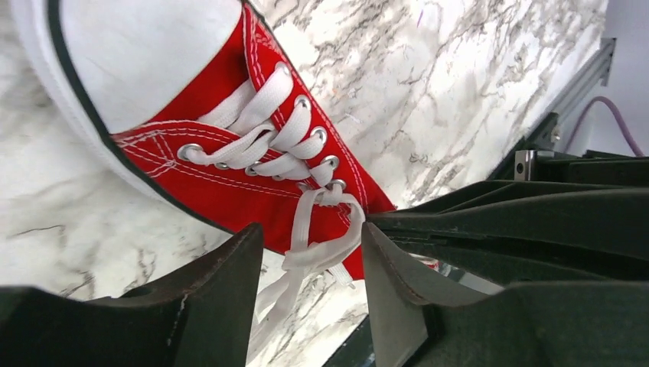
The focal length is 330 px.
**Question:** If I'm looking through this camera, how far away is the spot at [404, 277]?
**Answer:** around 8.5 cm

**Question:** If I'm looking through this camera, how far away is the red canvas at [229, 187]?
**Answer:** around 15.6 cm

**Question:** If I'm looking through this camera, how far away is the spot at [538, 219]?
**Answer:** around 12.7 cm

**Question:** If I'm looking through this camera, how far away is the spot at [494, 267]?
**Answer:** around 13.9 cm

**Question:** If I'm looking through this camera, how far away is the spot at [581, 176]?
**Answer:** around 13.9 cm

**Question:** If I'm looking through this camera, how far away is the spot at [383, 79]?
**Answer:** around 24.3 cm

